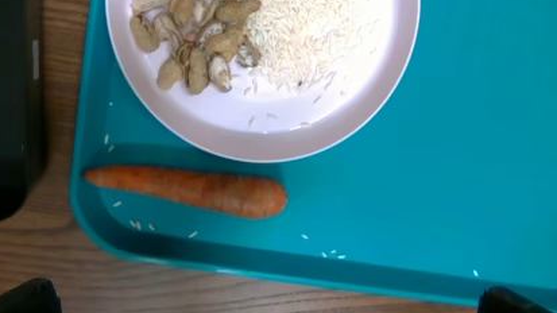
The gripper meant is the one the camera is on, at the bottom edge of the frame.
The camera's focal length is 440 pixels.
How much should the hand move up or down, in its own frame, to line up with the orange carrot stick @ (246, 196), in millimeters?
74 millimetres down.

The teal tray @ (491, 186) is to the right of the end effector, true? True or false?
True.

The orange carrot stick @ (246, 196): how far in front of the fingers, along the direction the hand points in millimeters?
Approximately 161 millimetres.

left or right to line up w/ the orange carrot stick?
Left.

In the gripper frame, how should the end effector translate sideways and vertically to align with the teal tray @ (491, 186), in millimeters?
163 millimetres right and 94 millimetres down.

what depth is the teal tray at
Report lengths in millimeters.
Approximately 320 millimetres.

